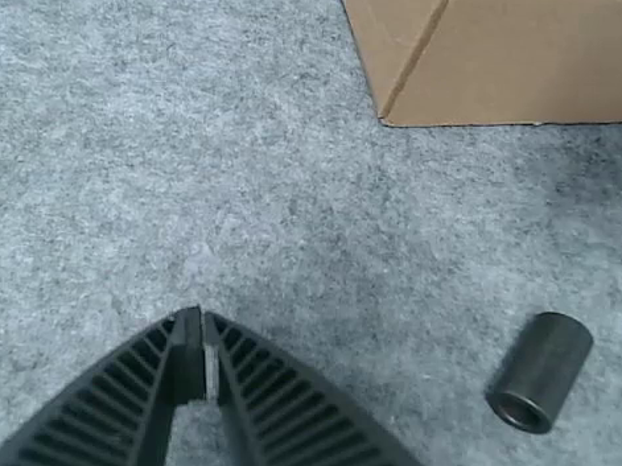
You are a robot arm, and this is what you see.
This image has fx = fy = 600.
The actual length of the sleeve @ <538, 372> is close to 3.4 cm.
The distance from the camera to the box @ <505, 33> is 17.3 cm.
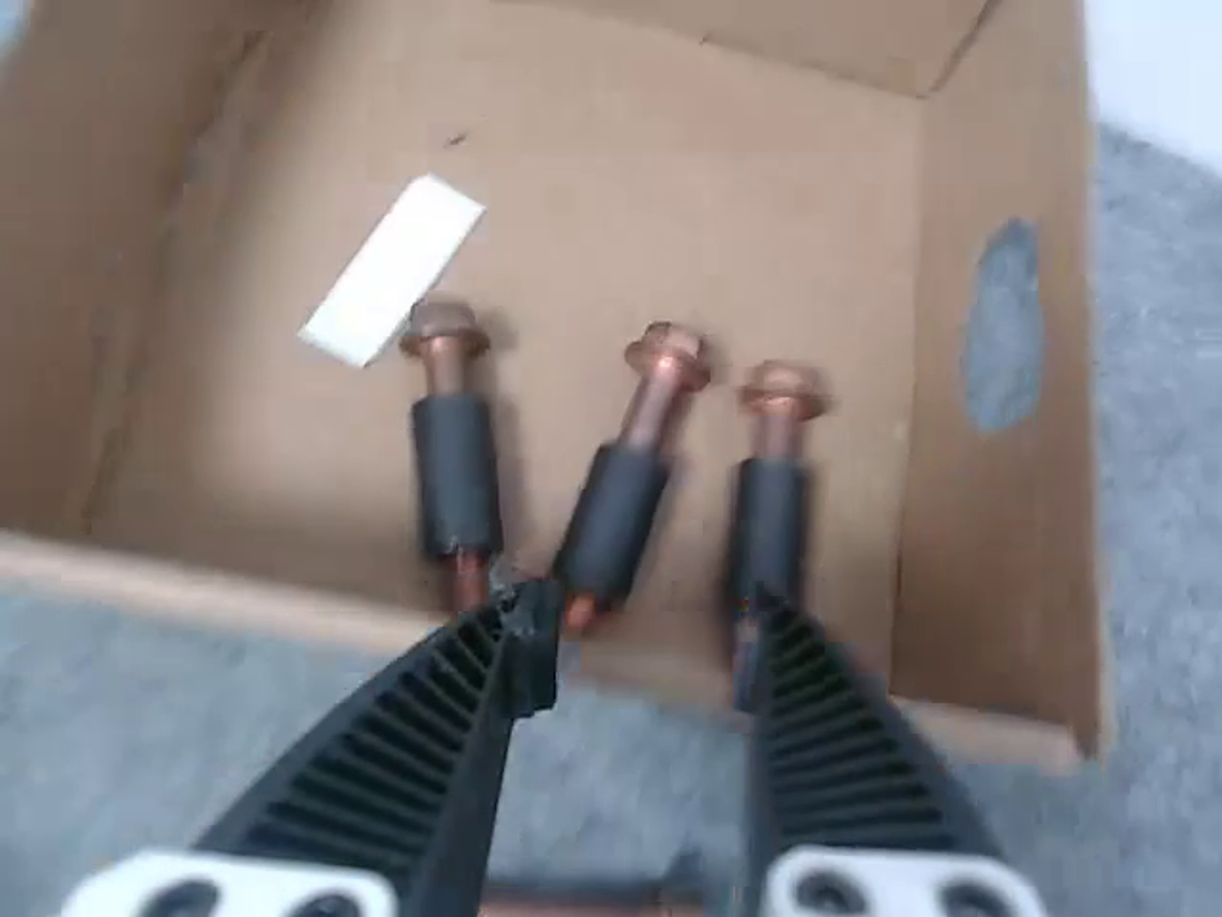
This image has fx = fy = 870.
The actual length of the white label @ <392, 268> is close to 5.3 cm.
The distance from the camera to the white label @ <392, 268> is 21.2 cm.
